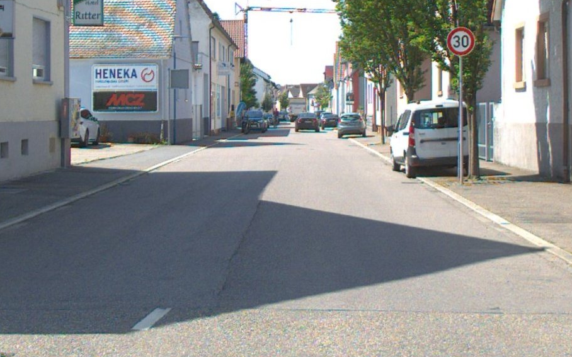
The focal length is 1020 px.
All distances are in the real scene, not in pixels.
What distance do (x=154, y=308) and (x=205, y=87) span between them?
56.1 metres

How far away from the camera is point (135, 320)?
768 cm

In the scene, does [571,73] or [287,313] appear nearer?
[287,313]

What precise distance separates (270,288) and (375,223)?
549 cm

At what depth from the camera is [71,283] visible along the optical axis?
31.2ft

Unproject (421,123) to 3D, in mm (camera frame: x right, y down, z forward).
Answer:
(3304, -1278, 25095)

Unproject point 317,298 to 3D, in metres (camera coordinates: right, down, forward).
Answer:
(0.26, 0.96, 8.72)

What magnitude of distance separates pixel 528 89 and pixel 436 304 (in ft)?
59.9

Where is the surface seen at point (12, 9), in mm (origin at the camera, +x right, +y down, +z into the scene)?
(-5690, -3335, 20685)

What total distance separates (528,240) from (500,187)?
7784mm

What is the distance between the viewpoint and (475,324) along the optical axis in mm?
7712

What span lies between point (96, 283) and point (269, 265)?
183 cm

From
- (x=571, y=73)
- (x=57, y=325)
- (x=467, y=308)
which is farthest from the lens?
(x=571, y=73)

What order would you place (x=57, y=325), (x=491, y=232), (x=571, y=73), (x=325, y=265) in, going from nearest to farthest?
(x=57, y=325) → (x=325, y=265) → (x=491, y=232) → (x=571, y=73)

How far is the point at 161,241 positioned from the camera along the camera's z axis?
1245 centimetres

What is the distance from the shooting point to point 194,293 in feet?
29.0

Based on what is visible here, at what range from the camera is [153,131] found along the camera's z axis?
154 ft

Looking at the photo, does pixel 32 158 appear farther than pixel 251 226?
Yes

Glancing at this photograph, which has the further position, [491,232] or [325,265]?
[491,232]

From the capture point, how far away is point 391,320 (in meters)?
7.84

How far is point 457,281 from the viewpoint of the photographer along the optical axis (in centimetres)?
980

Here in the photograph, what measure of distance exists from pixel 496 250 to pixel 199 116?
158 feet

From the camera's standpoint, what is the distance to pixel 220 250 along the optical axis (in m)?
11.6
